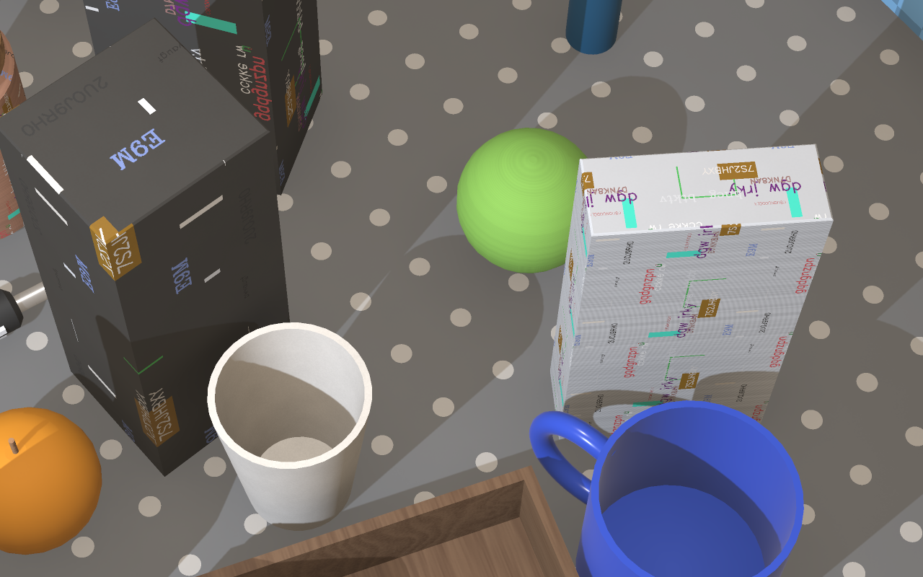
the box near x=685, y=279 further than 100cm from cam
Answer: No.
the mug near x=678, y=492 further than 160cm from cam
Answer: No.
the cup near x=292, y=419 further than 40cm from cam
Answer: Yes.
the ball near x=520, y=199 further than 50cm from cam
Answer: Yes.
